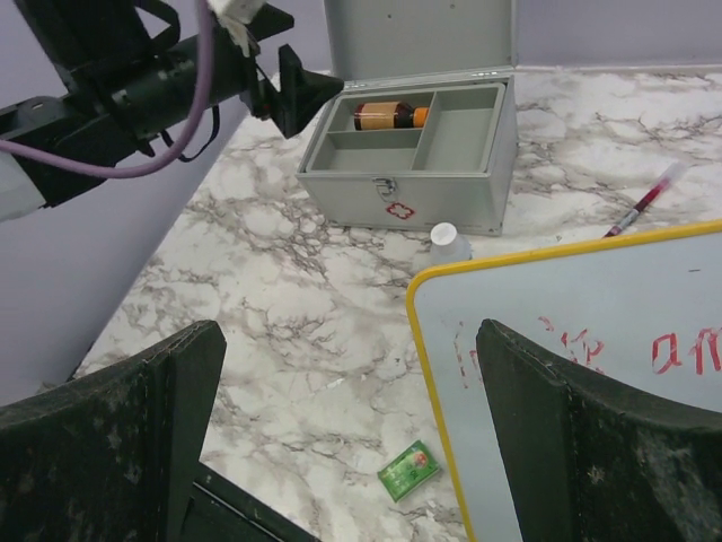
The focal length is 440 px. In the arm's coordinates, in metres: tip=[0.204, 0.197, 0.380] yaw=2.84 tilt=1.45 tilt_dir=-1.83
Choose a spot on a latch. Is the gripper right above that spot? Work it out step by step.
Latch: pixel (387, 186)
Where the gripper would land: (470, 461)
Gap right in the image ~ -0.055 m
Gap up in the image ~ 0.307 m
Image right, in the arm's axes = (cos(yaw), sin(yaw)) = (cos(2.84), sin(2.84)) = (-0.955, 0.297)
Image up, in the arm's axes = (-sin(yaw), cos(yaw)) = (-0.297, -0.955)
Move = gap right * image right + gap up * image up = -0.055 * (-0.955, 0.297) + 0.307 * (-0.297, -0.955) = (-0.039, -0.310) m
New position = tip + move = (0.204, 0.197) + (-0.039, -0.310) = (0.165, -0.113) m
Length of the move = sqrt((-0.039)**2 + (-0.310)**2) = 0.312 m
Lined up (within 0.02 m)? 0.312 >= 0.02, so no
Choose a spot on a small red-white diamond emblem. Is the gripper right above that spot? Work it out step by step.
Small red-white diamond emblem: pixel (397, 209)
Where the gripper would land: (470, 461)
Gap right in the image ~ -0.060 m
Gap up in the image ~ 0.320 m
Image right, in the arm's axes = (cos(yaw), sin(yaw)) = (cos(2.84), sin(2.84)) = (-0.955, 0.297)
Image up, in the arm's axes = (-sin(yaw), cos(yaw)) = (-0.297, -0.955)
Move = gap right * image right + gap up * image up = -0.060 * (-0.955, 0.297) + 0.320 * (-0.297, -0.955) = (-0.038, -0.323) m
New position = tip + move = (0.204, 0.197) + (-0.038, -0.323) = (0.166, -0.126) m
Length of the move = sqrt((-0.038)**2 + (-0.323)**2) = 0.325 m
Lined up (within 0.02 m)? 0.325 >= 0.02, so no
